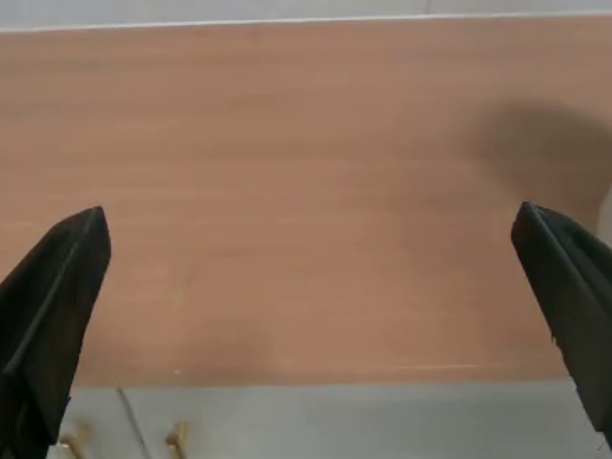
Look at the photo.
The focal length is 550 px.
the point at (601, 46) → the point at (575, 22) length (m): 0.09
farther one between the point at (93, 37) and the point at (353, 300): point at (93, 37)
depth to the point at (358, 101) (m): 0.65
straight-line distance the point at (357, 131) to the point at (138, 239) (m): 0.26
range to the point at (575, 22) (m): 0.84
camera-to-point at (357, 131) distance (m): 0.59
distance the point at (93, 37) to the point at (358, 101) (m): 0.41
